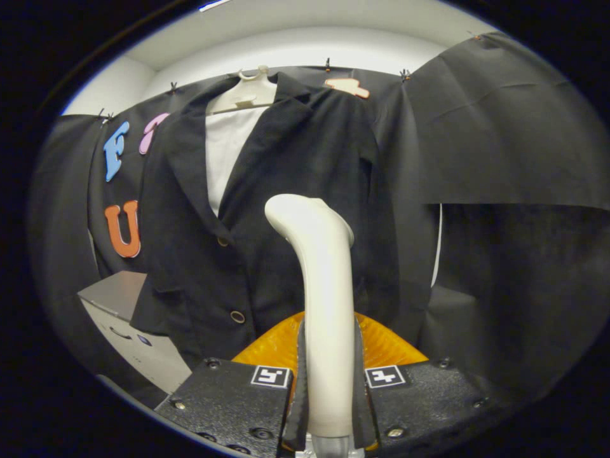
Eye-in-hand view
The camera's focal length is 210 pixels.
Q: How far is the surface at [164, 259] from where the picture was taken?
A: 26 centimetres.
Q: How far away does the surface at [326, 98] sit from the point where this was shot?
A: 27 centimetres.
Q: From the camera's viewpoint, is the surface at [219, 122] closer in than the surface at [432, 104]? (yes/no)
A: Yes.
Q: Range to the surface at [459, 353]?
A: 47 centimetres.
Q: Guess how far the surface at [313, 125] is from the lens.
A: 26 centimetres.
